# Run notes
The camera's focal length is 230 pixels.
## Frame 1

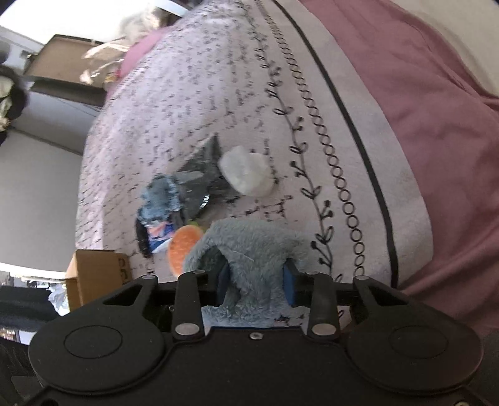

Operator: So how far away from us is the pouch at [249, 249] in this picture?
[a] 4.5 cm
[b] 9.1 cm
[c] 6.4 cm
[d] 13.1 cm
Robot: d
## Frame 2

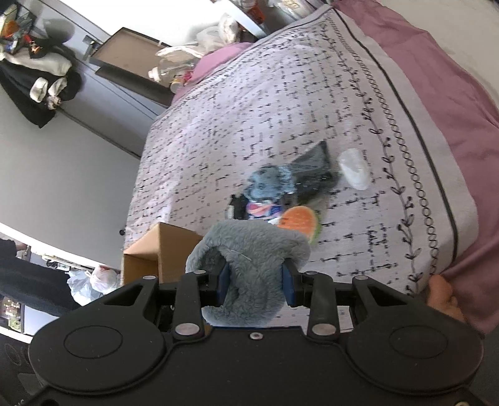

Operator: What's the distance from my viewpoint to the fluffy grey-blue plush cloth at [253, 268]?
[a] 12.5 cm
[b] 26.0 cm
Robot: a
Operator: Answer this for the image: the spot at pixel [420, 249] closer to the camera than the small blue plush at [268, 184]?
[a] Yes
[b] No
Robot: a
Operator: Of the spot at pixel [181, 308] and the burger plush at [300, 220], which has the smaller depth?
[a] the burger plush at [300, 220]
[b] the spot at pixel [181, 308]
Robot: b
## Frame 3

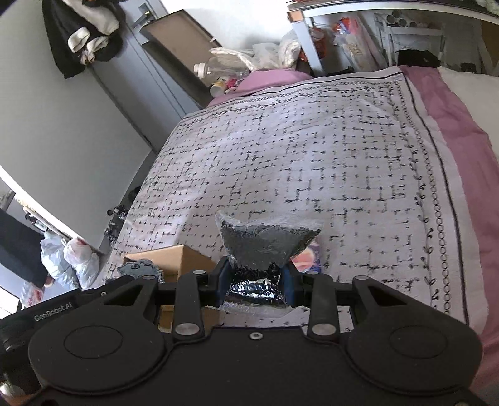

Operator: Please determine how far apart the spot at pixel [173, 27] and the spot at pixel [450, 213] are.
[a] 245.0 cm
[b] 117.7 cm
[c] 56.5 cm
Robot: b
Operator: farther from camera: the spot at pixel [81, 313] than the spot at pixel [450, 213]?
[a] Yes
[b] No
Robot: b
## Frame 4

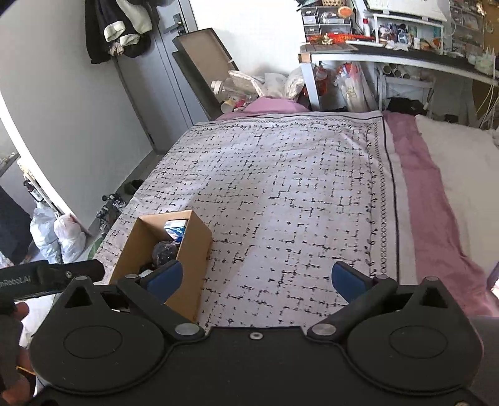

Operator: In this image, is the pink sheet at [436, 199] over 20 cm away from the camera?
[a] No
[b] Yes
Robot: b
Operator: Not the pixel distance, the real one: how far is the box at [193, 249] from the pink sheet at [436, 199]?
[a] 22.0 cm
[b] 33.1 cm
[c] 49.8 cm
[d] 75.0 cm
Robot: c
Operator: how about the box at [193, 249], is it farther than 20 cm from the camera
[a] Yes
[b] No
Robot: a
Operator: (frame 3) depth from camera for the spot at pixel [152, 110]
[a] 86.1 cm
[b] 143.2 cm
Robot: b
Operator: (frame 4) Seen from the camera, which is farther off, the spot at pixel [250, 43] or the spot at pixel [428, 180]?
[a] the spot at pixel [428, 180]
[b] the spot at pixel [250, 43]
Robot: b
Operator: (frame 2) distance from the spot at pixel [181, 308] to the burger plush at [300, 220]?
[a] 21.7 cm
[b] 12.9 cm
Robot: a
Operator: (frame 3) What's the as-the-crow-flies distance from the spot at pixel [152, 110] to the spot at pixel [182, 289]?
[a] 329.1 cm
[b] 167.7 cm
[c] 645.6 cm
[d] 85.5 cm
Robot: b
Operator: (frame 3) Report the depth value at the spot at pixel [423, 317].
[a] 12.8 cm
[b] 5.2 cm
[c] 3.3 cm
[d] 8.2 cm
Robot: b
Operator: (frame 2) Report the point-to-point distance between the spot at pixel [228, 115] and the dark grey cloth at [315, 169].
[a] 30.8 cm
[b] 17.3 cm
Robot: a
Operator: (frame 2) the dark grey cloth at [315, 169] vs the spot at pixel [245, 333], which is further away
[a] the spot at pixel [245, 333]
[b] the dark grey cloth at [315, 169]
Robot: b
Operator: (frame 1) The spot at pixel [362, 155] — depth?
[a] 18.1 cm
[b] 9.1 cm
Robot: a
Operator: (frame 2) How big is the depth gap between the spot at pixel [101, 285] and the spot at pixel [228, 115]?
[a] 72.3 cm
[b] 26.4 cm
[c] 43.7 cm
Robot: a
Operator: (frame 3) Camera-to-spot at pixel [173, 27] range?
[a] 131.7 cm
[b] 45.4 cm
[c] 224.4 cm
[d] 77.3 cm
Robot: d
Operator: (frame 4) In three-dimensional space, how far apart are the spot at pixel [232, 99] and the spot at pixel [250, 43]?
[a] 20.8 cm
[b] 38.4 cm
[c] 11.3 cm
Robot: b
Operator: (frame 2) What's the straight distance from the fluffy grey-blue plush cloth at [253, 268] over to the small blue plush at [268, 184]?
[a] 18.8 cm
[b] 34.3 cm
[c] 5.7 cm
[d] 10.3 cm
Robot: a
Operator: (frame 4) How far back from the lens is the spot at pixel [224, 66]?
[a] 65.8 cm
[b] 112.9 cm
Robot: b
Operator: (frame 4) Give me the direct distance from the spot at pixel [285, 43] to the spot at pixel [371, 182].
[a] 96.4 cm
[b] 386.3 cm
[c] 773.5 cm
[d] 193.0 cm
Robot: a
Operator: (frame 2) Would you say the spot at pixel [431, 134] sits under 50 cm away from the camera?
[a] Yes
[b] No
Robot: a
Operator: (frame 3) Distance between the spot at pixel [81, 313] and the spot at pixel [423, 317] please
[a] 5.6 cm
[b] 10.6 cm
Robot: b
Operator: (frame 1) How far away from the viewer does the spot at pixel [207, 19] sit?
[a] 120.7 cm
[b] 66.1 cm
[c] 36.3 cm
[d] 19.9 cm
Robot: c
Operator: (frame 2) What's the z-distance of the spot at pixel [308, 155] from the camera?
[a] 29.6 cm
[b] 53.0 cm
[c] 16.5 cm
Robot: a
